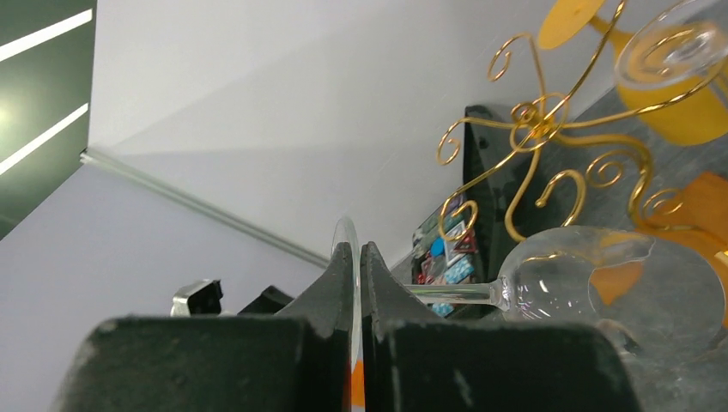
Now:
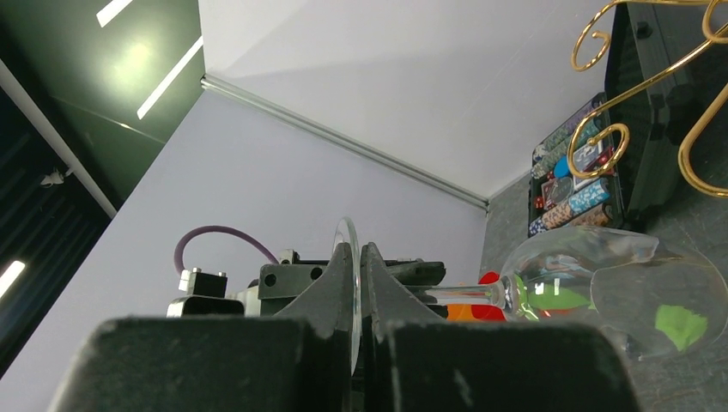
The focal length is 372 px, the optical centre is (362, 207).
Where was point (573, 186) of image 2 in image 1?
[447, 263]
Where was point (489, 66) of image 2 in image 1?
[374, 161]
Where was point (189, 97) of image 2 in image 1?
[60, 170]
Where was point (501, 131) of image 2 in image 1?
[386, 217]
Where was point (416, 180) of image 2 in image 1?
[310, 262]
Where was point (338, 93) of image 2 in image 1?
[235, 176]
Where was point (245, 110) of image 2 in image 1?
[130, 187]
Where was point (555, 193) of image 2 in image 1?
[432, 269]
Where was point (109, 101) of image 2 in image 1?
out of view
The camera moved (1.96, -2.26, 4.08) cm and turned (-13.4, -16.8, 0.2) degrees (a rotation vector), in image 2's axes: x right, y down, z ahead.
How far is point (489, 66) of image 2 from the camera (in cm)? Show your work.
In image 1: (374, 161)
Lens distortion: small
With the camera's turn undone = (374, 161) rotated by (13.4, 16.8, -0.2) degrees = (492, 62)
Parallax in y = 62 − 66 = -4 px, too small to triangulate
Depth by eye ≈ 79.2 cm
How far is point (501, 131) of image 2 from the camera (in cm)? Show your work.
In image 1: (386, 217)
Lens distortion: small
With the camera's turn undone = (386, 217) rotated by (13.4, 16.8, -0.2) degrees = (503, 126)
Parallax in y = 126 − 131 = -5 px, too small to triangulate
Depth by eye ≈ 93.4 cm
